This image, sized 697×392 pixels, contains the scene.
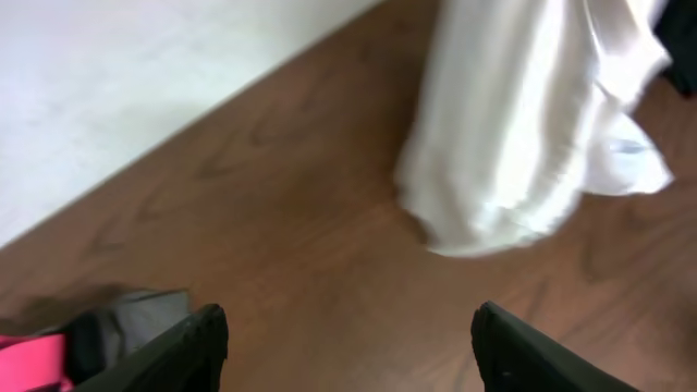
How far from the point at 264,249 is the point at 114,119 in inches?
11.40

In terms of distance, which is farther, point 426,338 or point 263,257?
point 263,257

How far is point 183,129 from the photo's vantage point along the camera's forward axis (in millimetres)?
593

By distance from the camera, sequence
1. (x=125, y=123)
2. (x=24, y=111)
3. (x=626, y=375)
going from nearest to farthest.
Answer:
(x=626, y=375) < (x=24, y=111) < (x=125, y=123)

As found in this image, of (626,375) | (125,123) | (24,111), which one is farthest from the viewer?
(125,123)

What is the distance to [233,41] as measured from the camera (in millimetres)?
539

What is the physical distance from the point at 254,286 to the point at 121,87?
0.33 metres

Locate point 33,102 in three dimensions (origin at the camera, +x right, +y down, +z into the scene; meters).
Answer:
(-0.390, -0.115, 0.429)

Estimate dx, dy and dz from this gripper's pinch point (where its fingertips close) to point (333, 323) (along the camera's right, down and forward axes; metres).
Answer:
(-0.021, 0.128, 0.352)

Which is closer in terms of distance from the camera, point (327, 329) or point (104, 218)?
point (327, 329)

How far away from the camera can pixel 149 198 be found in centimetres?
54.8

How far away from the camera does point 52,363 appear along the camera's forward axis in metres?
0.34

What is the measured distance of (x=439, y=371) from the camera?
0.41 meters

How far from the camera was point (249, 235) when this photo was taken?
50.6cm

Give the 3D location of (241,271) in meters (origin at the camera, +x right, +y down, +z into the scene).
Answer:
(-0.151, 0.104, 0.487)

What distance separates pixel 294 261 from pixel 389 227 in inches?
5.44

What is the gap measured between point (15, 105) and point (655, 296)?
31.42 inches

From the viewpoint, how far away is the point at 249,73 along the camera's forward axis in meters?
0.60

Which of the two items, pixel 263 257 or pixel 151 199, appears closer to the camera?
pixel 263 257

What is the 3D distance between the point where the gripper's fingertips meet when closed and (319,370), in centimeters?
37.9

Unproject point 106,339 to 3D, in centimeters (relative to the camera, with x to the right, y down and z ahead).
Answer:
(-28.4, 16.6, 40.6)

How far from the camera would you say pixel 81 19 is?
399 mm

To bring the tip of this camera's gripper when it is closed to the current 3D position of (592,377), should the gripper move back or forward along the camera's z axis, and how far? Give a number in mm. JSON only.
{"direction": "back", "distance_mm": 38}

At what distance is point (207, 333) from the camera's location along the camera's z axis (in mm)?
85

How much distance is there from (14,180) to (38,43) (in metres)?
0.21

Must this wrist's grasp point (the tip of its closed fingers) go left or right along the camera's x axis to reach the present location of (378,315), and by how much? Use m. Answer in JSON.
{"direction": "right", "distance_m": 0.036}

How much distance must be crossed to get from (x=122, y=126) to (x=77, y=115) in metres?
0.06
